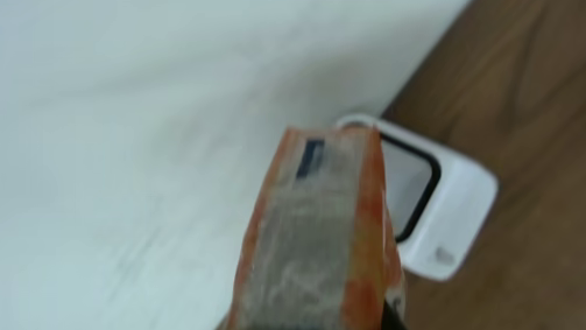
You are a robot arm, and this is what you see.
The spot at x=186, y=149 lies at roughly 28.8 cm from the camera.
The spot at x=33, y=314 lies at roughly 30.6 cm from the camera.
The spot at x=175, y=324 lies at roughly 40.2 cm from the camera.
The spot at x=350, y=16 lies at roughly 29.2 cm from the camera.
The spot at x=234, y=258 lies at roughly 38.5 cm from the camera.
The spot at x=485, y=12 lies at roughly 34.0 cm from the camera.
